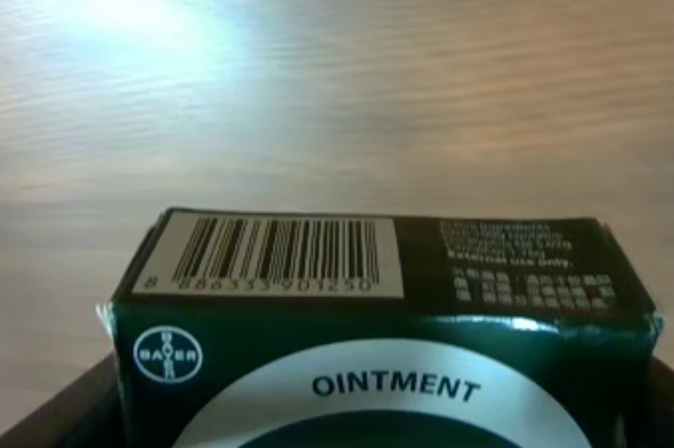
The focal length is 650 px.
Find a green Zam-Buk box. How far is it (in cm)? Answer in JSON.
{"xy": [361, 351], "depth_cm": 7.1}
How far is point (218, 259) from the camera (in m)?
0.078
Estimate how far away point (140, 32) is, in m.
0.216
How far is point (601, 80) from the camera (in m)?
0.171
